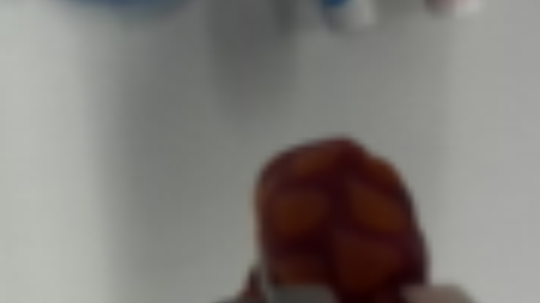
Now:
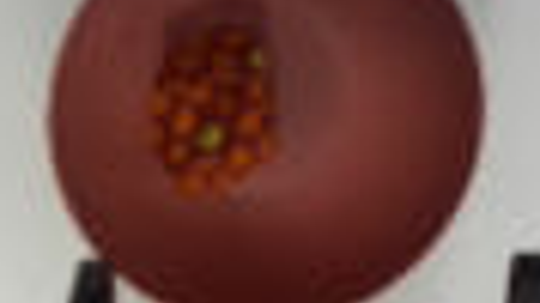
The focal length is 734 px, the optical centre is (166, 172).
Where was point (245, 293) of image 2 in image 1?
out of view
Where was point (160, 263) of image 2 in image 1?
out of view
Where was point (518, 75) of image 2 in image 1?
out of view
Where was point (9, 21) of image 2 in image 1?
out of view
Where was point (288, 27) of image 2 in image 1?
out of view
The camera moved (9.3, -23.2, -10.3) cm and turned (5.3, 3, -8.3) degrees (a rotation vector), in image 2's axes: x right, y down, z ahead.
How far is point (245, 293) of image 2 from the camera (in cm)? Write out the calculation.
Same point in image 1: out of view, so can't triangulate
Estimated depth ~ 32.6 cm
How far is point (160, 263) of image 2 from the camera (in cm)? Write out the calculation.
Same point in image 1: out of view, so can't triangulate
Estimated depth ~ 32.3 cm
